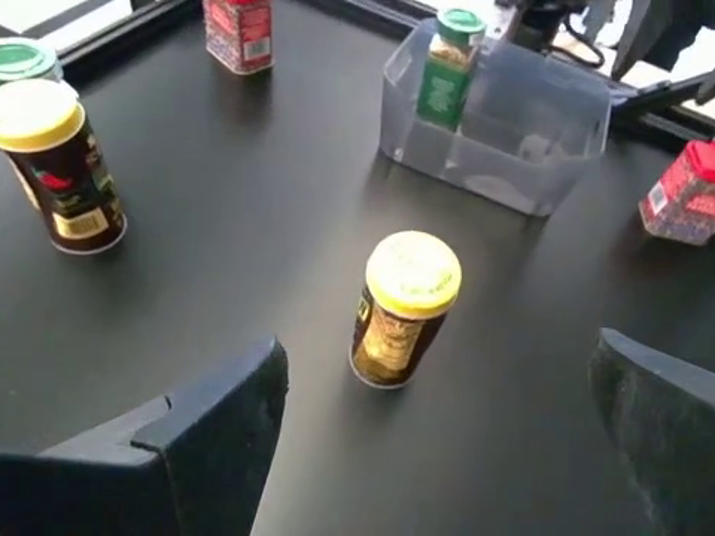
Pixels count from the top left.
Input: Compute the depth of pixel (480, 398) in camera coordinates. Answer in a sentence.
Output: The distance from the camera to pixel (480, 398) is 371 millimetres.
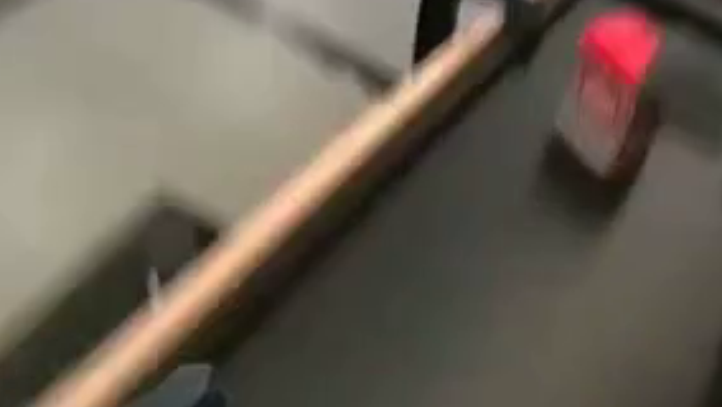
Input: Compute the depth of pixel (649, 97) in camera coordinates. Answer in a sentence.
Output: The distance from the camera to pixel (649, 97) is 516 millimetres.
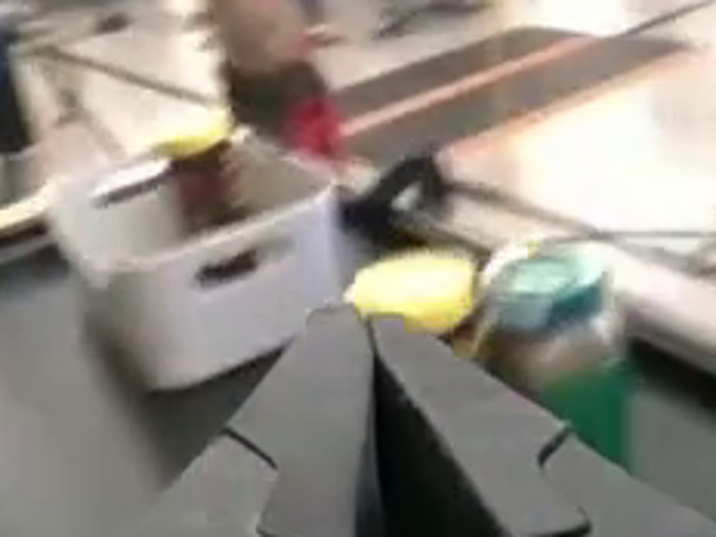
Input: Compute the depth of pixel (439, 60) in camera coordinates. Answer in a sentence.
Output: The distance from the camera to pixel (439, 60) is 3748 millimetres.
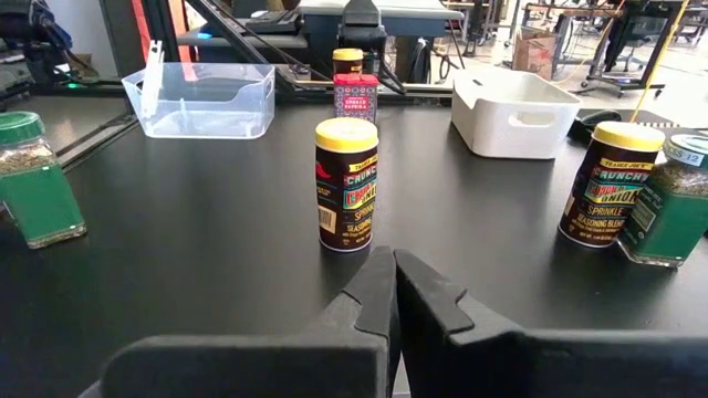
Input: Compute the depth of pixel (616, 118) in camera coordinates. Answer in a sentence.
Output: The distance from the camera to pixel (616, 118) is 600 millimetres.
